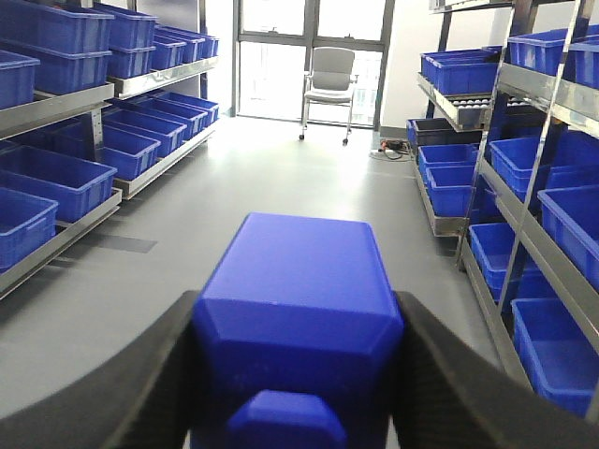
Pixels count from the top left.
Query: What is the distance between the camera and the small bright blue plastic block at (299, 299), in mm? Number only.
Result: 97
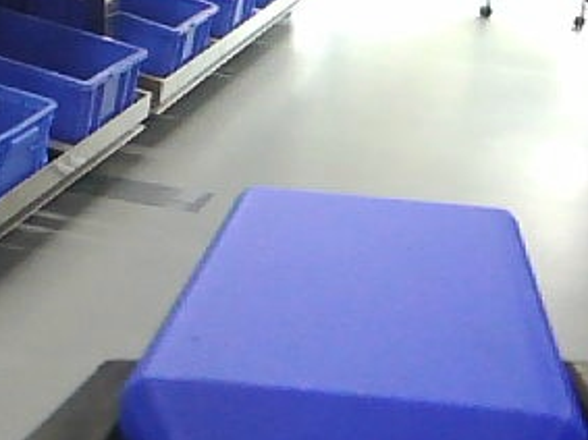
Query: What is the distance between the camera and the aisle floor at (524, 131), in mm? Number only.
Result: 3357
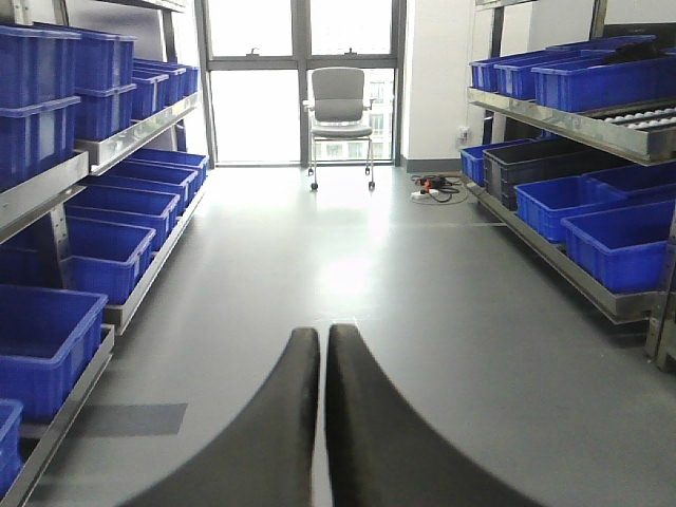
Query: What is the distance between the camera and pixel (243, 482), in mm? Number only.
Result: 63
